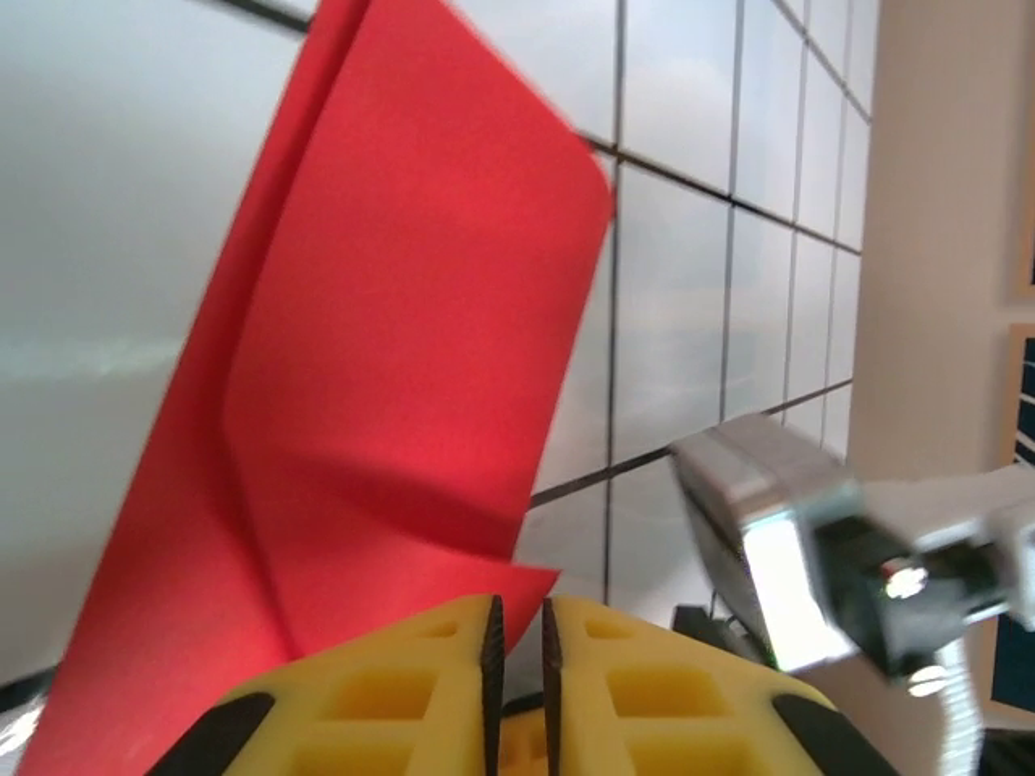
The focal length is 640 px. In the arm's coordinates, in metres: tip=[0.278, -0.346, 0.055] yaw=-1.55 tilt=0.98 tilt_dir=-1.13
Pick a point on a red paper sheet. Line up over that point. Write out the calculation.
Red paper sheet: pixel (388, 324)
Spot straight below the gripper: (321, 553)
Error right in the image ≈ 0.018 m
Error up in the image ≈ 0.043 m
Image right, in the arm's axes = (cos(yaw), sin(yaw)) = (cos(-1.55), sin(-1.55)) = (0.021, -1.000)
Image up, in the arm's axes = (-sin(yaw), cos(yaw)) = (1.000, 0.021)
Move = error right × image right + error up × image up = 0.018 × (0.021, -1.000) + 0.043 × (1.000, 0.021) = (0.043, -0.017) m
Goal = tip + move = (0.278, -0.346) + (0.043, -0.017) = (0.321, -0.363) m
Distance to move = √(0.043² + (-0.017)²) = 0.046 m
Already lined up (within 0.02 m)? 0.046 ≥ 0.02, so no
